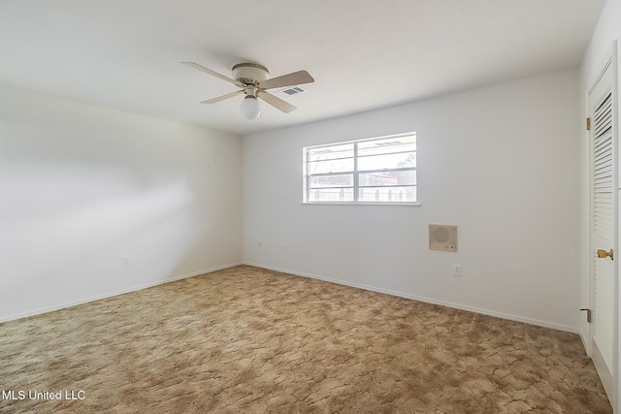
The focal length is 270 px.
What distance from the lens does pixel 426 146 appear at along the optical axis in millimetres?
3297

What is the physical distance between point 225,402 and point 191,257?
324 cm

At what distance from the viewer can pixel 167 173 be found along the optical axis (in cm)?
423

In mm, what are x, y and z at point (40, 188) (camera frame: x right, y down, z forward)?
(-3078, -210, 3102)

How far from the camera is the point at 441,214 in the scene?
3.21 meters

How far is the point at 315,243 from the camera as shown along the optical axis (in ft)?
14.2

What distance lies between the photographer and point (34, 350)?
2.29 m

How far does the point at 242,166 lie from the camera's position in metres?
5.28

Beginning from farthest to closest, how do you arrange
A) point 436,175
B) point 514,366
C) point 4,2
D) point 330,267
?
point 330,267
point 436,175
point 514,366
point 4,2

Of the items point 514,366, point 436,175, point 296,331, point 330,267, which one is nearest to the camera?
point 514,366

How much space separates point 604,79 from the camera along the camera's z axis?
68.2 inches

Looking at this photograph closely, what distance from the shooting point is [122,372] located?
1.99 metres

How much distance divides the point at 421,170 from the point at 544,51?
4.88 ft

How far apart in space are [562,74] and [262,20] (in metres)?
2.77

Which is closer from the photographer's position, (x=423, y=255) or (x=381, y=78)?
(x=381, y=78)

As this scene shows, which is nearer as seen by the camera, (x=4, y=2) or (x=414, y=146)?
(x=4, y=2)

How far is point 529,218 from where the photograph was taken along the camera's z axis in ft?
8.87

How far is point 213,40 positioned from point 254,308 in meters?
2.67

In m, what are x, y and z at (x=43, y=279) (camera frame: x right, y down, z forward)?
(-3.06, 0.83, 3.12)

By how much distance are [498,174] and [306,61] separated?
226cm

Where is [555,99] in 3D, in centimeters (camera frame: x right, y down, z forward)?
(232, -102, 258)

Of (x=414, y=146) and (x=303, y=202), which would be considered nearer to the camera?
(x=414, y=146)

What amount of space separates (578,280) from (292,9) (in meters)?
3.32
